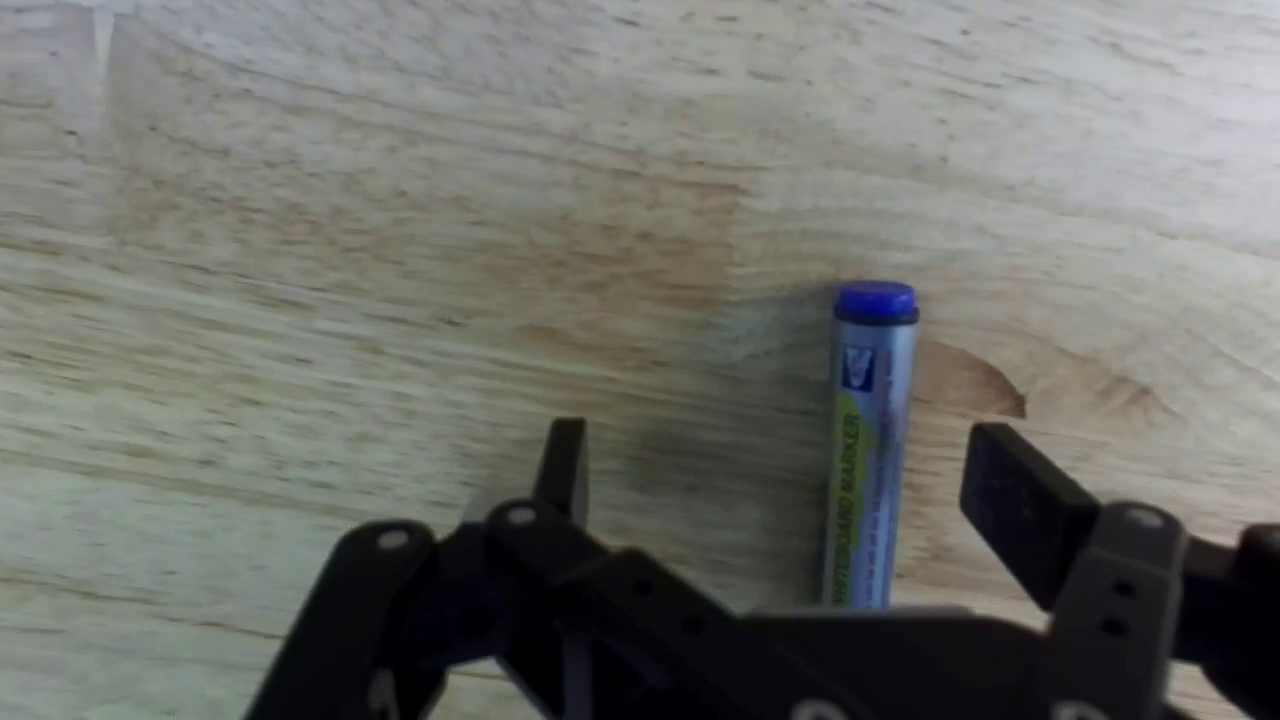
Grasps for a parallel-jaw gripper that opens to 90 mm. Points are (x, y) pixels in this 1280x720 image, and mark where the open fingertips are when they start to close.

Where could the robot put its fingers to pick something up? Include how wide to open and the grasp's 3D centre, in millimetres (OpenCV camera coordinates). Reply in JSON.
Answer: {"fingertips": [[776, 445], [929, 442]], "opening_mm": 38, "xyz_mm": [52, 20, 182]}

